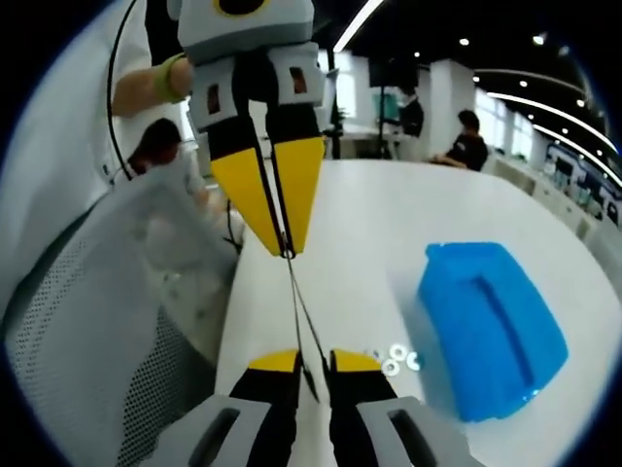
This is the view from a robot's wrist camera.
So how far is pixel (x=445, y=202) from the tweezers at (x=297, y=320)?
41.9 centimetres.

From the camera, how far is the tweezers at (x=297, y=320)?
18.5 centimetres.

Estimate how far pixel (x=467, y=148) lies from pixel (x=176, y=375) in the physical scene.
216.4 centimetres.

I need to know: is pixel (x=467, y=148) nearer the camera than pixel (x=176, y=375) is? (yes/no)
No.

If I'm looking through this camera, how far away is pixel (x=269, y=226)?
8.7 centimetres.

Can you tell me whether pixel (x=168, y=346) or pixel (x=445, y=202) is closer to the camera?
Pixel (x=168, y=346).

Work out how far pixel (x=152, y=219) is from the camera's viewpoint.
16.7 centimetres.

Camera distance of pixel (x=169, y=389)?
11.7 centimetres.

